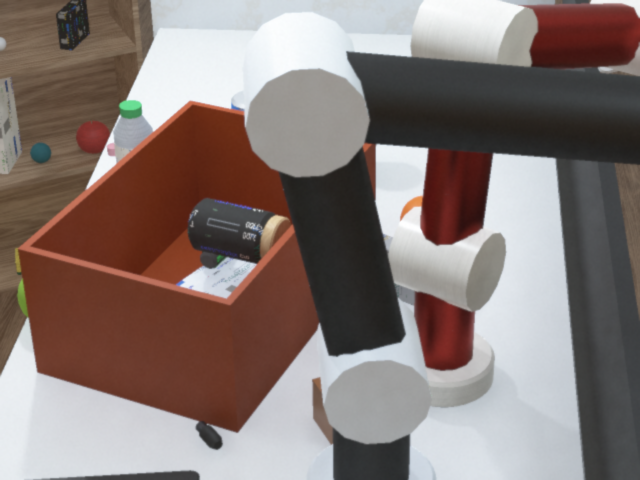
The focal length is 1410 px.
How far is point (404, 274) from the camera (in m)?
1.50
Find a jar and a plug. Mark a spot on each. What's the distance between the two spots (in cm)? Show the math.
Jar: pixel (234, 230), depth ≈ 160.1 cm
Plug: pixel (209, 435), depth ≈ 149.8 cm
Gap across the image ≈ 21.9 cm
Depth gap = 160.1 - 149.8 = 10.3 cm
Total distance = √(gap across the image² + depth gap²) = √(21.9² + 10.3²) = 24.2 cm
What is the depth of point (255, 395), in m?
1.55
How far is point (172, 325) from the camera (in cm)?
148.3
